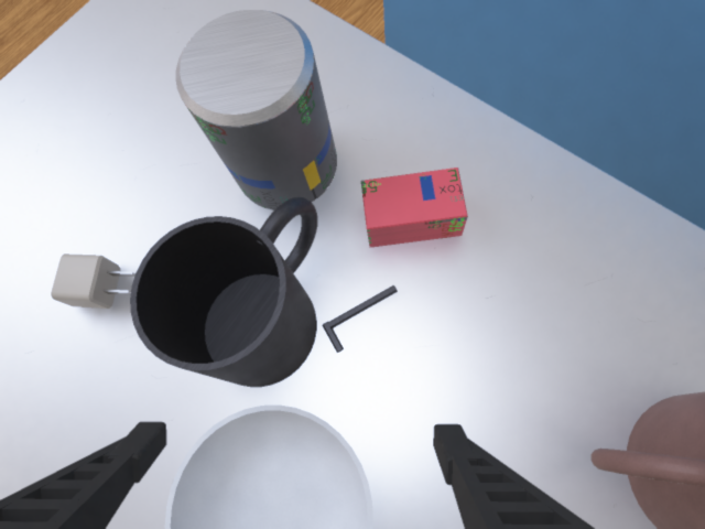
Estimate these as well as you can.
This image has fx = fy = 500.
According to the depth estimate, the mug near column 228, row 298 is 32.9cm from the camera.
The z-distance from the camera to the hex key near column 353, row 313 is 31.7cm.
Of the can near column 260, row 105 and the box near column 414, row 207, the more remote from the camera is the box.
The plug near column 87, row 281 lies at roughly 31.7cm from the camera.
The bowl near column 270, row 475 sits 29.2cm from the camera.
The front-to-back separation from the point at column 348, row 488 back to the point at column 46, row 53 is 13.9cm.
